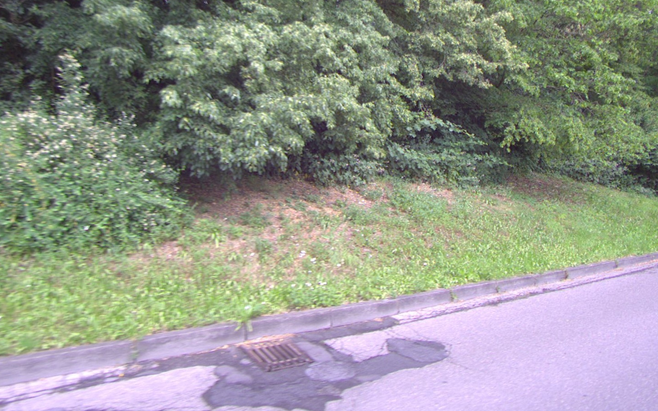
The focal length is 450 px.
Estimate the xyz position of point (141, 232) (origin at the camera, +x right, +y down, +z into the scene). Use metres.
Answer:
(-2.41, 0.33, 5.58)

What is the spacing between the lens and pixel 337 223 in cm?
743

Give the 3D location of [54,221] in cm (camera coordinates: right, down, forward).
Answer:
(-307, 18, 477)

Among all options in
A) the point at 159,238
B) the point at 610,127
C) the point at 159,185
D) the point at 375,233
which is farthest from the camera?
the point at 610,127

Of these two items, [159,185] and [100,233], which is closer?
[100,233]

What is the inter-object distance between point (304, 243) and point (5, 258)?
3.64 meters

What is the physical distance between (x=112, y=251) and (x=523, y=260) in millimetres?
6308

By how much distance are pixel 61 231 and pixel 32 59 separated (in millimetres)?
3211

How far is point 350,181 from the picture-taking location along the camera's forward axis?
9.56 metres

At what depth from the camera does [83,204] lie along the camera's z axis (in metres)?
5.10

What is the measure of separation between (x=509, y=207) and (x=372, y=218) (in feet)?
15.9

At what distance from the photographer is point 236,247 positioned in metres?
5.85

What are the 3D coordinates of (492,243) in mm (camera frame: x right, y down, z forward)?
(2885, 645, 8307)

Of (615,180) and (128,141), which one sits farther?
(615,180)

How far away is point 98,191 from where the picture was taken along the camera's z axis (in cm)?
520

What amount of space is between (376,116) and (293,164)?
2.01 metres

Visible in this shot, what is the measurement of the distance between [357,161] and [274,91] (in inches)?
136

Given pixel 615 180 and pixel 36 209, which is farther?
pixel 615 180

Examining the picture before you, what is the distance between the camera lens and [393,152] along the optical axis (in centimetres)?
1075

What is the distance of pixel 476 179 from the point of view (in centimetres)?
1311

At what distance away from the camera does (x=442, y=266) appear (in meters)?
6.79

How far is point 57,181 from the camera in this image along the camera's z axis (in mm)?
5121

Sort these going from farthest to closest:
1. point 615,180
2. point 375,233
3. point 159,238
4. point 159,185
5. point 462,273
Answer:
point 615,180, point 375,233, point 462,273, point 159,185, point 159,238
